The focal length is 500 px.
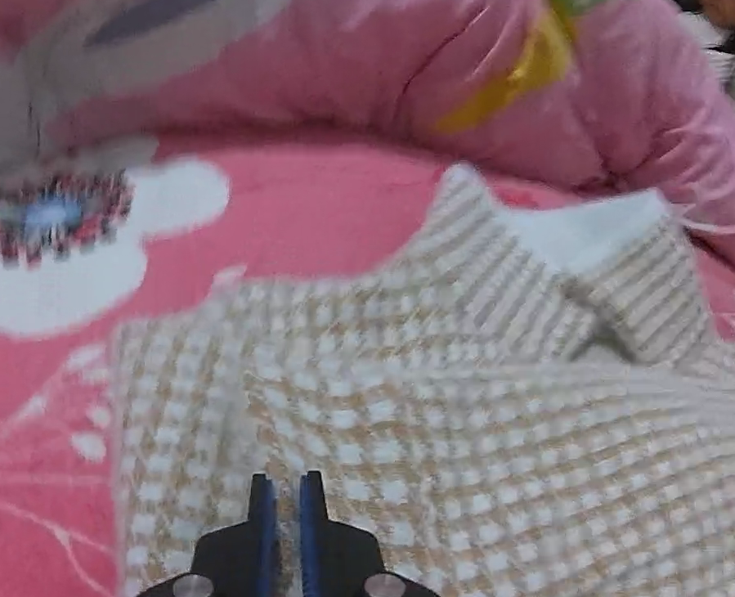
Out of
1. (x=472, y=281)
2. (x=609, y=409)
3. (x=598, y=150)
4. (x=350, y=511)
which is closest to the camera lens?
(x=350, y=511)

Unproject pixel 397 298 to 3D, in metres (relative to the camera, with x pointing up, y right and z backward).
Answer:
(0.000, 0.014, -0.229)

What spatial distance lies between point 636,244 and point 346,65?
9.83 inches

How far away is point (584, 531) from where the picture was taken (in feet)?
0.483

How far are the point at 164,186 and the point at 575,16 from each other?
15.06 inches

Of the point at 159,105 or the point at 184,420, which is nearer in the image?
the point at 184,420

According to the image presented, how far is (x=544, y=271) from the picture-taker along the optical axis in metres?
0.289

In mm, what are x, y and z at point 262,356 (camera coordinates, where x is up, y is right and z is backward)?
(-22, -40, -186)

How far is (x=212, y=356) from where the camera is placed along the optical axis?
18.1 centimetres

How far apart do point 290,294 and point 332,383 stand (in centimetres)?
5.6

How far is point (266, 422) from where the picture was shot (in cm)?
16.1

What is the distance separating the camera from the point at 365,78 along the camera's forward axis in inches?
15.20

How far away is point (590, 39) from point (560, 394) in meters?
0.374

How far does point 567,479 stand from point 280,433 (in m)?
0.104

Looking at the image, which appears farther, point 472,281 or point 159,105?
point 159,105

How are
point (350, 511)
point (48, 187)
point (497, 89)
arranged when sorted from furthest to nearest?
point (497, 89) → point (48, 187) → point (350, 511)

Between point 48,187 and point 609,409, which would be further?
point 48,187

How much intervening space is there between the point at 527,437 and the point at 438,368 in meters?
0.046

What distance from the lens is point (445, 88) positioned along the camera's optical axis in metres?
0.401

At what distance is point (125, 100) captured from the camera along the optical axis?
344mm

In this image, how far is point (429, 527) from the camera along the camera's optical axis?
0.148m

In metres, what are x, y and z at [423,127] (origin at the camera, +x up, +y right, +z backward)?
(0.152, 0.054, -0.430)

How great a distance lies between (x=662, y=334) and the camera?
0.922ft
